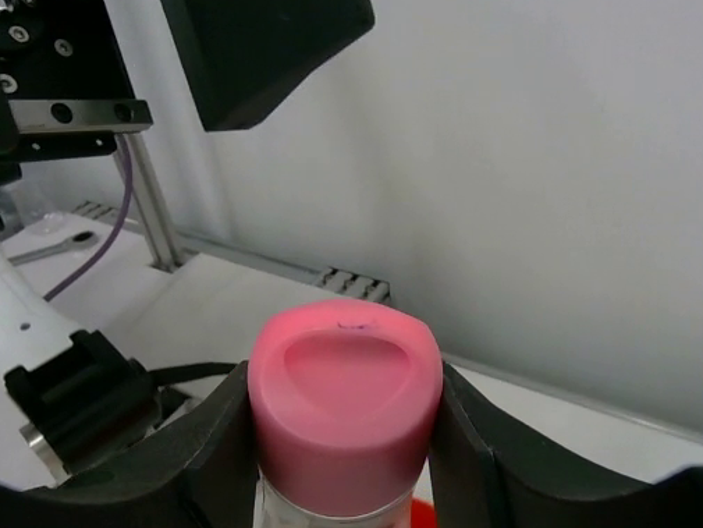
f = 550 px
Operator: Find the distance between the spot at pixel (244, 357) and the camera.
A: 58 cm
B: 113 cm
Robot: A
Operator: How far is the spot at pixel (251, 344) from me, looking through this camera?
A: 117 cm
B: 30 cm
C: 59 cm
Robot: C
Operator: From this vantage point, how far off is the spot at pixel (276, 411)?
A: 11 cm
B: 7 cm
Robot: A
